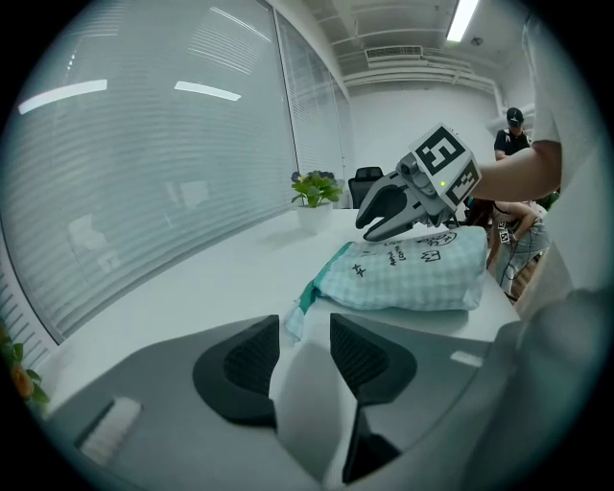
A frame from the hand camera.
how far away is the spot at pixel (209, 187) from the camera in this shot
About 37.6 cm

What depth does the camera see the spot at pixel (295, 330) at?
About 11.3 cm

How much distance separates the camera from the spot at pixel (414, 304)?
About 11.1 cm

